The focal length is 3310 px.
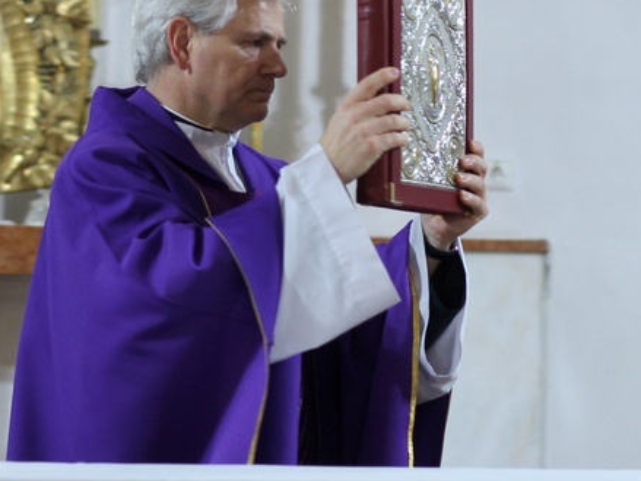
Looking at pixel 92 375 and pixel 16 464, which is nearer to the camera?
pixel 16 464

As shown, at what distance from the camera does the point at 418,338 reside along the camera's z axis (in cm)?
591

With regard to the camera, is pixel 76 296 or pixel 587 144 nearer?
pixel 76 296

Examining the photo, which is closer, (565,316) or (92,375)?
(92,375)

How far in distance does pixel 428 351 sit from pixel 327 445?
271 millimetres

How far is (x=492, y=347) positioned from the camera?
11.9 metres

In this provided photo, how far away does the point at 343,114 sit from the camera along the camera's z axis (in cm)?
520

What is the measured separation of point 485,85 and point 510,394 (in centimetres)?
135

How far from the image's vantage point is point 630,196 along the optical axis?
1220 centimetres

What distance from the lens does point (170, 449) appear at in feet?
17.6

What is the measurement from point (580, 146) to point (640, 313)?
0.68 meters

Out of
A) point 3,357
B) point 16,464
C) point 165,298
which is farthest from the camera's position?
point 3,357

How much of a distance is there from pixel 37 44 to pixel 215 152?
17.3ft

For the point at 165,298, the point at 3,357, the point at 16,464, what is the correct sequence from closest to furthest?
the point at 16,464 → the point at 165,298 → the point at 3,357

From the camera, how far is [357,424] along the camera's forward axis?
6116mm

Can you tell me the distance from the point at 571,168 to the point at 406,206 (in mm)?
7144

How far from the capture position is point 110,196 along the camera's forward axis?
18.2ft

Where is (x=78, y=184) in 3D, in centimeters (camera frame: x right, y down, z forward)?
(-41, -9, 564)

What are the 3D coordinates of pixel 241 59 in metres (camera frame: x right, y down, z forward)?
(-0.14, -0.33, 5.96)

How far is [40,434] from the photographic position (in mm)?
5780

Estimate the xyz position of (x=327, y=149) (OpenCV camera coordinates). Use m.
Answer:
(0.01, -0.14, 5.28)

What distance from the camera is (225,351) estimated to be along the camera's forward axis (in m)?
5.28

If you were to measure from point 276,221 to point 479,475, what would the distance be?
2159 mm
